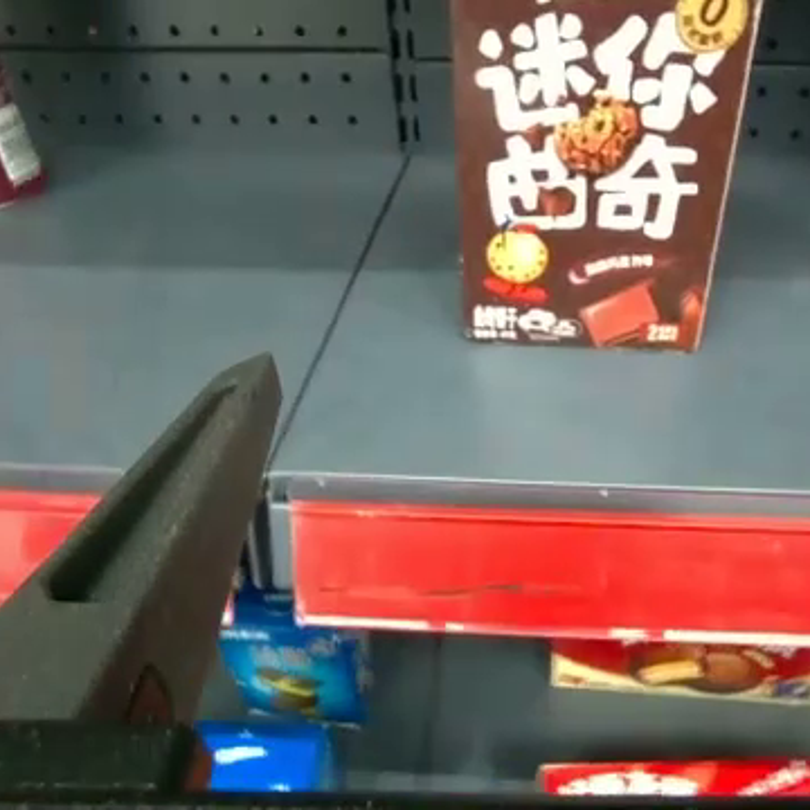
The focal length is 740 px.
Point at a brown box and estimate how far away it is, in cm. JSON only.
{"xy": [599, 82], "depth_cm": 23.1}
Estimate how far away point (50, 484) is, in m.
0.23
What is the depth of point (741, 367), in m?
0.28
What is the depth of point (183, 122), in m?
0.45
